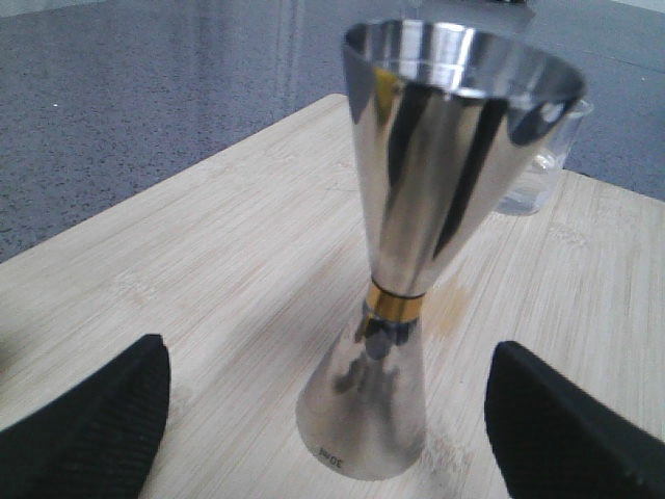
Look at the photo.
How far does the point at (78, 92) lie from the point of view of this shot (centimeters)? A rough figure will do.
37
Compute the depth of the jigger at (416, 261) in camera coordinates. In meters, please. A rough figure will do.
0.12
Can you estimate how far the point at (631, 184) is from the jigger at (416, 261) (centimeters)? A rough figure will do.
33
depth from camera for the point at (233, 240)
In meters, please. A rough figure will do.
0.23
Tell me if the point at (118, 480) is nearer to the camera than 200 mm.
yes
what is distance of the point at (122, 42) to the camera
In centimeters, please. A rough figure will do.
47
